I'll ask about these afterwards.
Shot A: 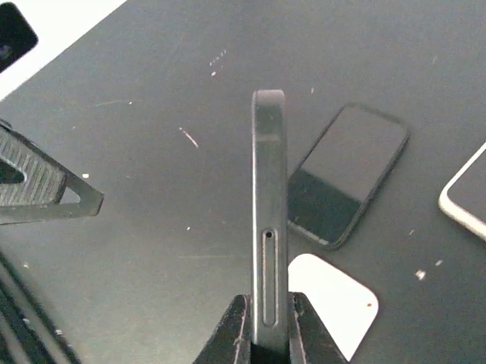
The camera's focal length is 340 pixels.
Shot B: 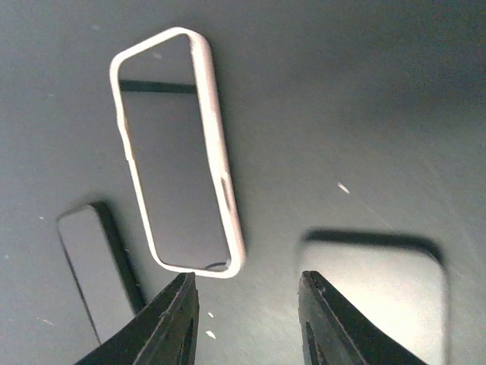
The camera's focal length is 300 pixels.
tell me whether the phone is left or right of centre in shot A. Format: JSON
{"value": "right"}
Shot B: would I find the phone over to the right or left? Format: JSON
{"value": "left"}
